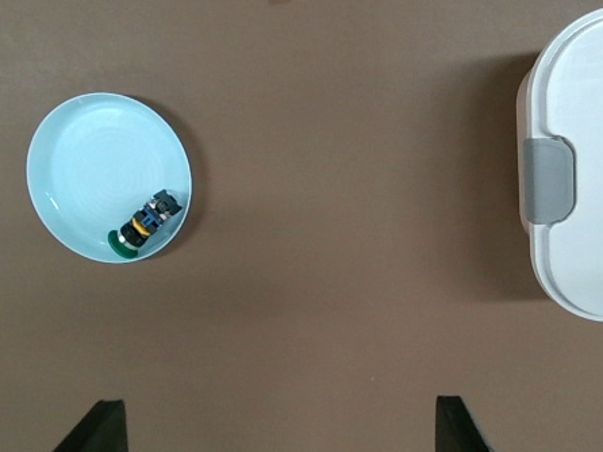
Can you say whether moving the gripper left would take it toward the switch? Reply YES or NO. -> YES.
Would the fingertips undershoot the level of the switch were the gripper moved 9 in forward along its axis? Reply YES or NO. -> YES.
